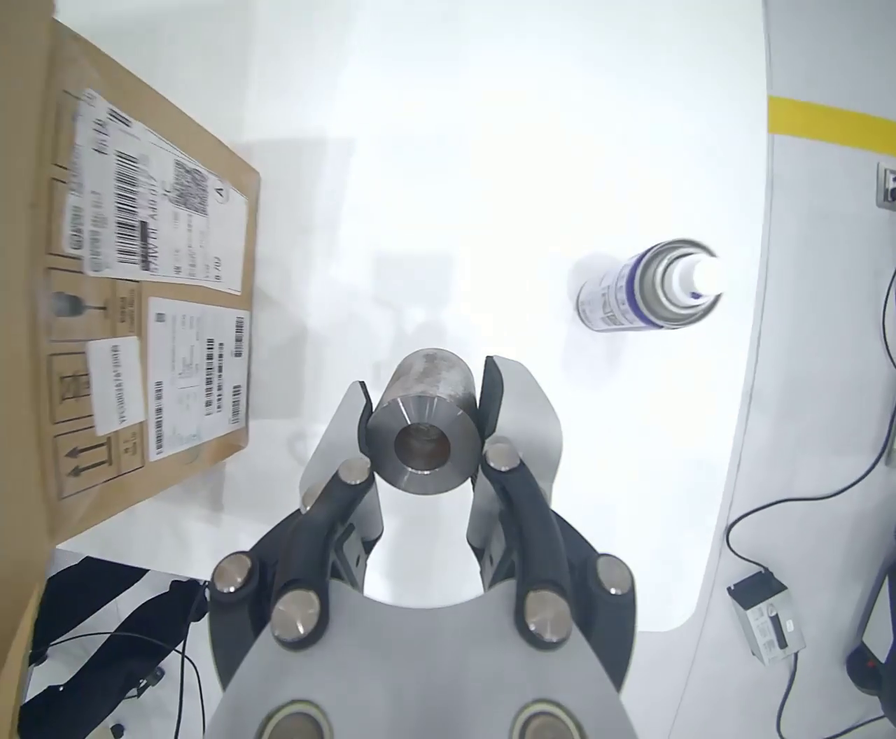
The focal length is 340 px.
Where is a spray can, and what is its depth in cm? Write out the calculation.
Location: (633, 295)
Opposite edges: (643, 252), (652, 330)
Size in the image = sqrt((652 - 643)**2 + (330 - 252)**2) = 79 px
True size ~ 4.2 cm
Distance = focal length * true size / size in the image = 340 * 4.2 / 79 = 18.1 cm
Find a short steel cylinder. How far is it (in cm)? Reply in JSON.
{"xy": [424, 437], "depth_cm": 10.9}
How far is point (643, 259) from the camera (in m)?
0.171
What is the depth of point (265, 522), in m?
0.316
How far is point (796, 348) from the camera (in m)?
0.812
